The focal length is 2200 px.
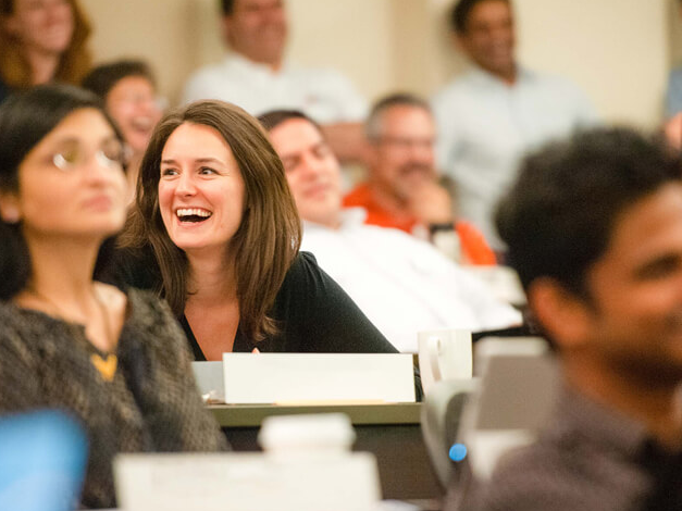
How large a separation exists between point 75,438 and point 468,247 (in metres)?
6.10

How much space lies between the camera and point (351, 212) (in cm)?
772

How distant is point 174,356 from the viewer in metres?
3.35

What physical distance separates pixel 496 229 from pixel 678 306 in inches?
12.6

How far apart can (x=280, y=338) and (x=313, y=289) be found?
185 mm

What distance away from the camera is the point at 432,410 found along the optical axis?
326cm

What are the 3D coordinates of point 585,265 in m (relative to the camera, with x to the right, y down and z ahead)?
(0.23, 0.01, 2.07)

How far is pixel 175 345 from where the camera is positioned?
11.1 ft

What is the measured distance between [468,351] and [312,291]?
870 mm

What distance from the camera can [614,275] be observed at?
2.04 m

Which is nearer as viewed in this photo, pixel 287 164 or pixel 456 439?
pixel 456 439

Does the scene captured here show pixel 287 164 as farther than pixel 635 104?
No

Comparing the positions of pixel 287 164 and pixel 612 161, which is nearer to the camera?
pixel 612 161

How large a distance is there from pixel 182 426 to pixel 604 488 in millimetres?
1371

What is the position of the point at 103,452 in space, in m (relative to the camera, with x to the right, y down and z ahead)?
(-0.32, 0.26, 2.93)

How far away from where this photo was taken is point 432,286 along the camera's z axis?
7525 mm

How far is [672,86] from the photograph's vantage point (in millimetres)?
11425

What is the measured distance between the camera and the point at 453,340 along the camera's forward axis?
429 cm

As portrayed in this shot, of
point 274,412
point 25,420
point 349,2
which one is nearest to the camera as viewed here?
point 25,420

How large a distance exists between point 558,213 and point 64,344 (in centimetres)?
105

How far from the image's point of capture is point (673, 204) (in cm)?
210

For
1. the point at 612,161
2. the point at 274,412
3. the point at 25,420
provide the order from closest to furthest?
the point at 612,161 < the point at 25,420 < the point at 274,412

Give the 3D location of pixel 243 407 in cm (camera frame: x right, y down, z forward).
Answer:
(-17, 26, 378)
